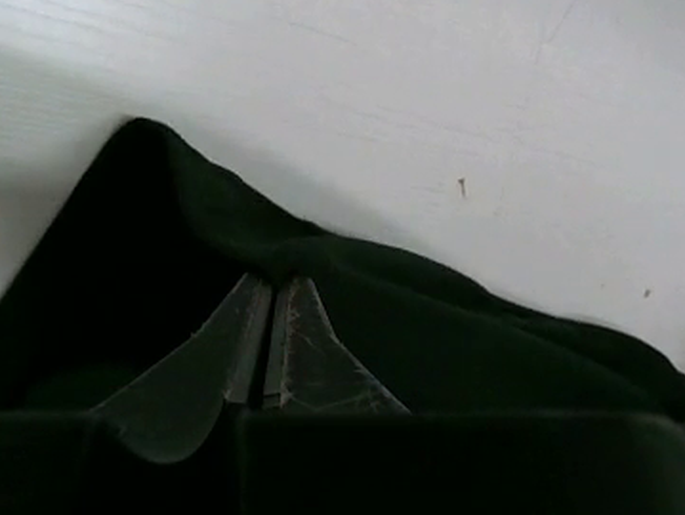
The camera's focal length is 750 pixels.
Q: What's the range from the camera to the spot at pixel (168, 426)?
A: 7.6 centimetres
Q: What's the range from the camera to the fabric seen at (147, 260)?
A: 23.4 centimetres
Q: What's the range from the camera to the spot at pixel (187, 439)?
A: 7.1 centimetres
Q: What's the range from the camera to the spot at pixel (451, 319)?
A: 33.5 centimetres
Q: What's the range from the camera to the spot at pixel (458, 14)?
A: 28.2 centimetres
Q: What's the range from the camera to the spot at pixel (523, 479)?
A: 3.4 centimetres
